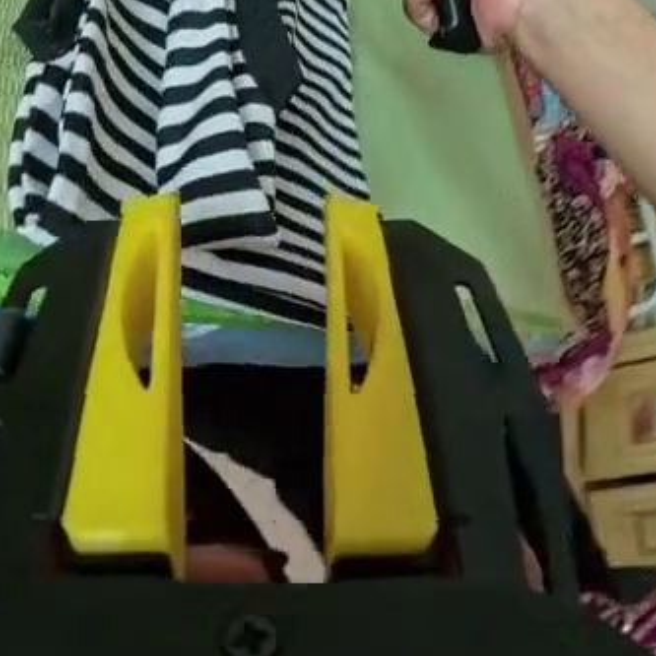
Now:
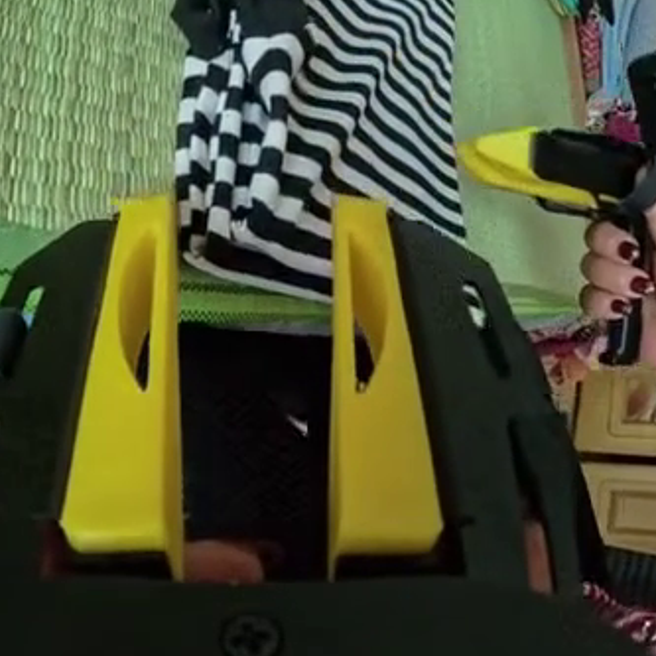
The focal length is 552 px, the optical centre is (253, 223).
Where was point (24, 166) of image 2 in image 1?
out of view
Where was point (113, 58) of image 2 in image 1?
out of view
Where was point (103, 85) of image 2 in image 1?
out of view
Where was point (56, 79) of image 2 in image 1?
out of view
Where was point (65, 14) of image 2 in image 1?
out of view
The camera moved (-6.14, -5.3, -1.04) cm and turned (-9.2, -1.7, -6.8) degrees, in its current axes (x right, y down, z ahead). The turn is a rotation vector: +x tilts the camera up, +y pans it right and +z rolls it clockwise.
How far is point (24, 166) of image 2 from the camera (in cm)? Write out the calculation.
Match in image 1: out of view, so can't triangulate
Depth ≈ 18.8 cm
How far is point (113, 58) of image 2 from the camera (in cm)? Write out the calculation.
Match in image 1: out of view, so can't triangulate
Depth ≈ 22.3 cm
